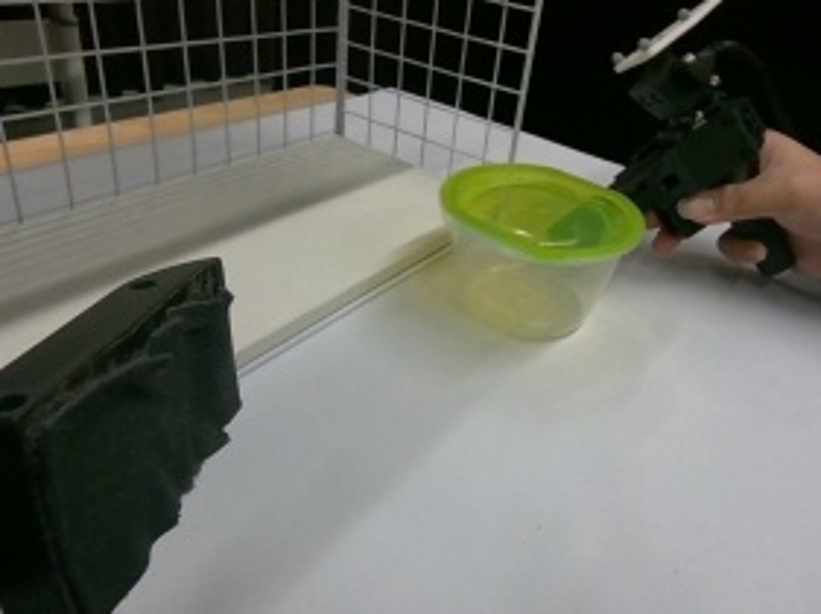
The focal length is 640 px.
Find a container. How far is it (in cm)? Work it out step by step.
Pixel: (509, 247)
Opposite edges: (451, 251), (623, 251)
Apparent span = 623 - 451 = 172 px
True span ≈ 8.5 cm
Depth = focal length × true span / apparent span = 640 × 8.5 / 172 = 31.6 cm
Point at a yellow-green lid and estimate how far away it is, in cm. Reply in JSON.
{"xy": [533, 209], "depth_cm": 36.9}
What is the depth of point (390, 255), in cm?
35.3
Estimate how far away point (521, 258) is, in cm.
29.2
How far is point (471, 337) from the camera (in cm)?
32.3
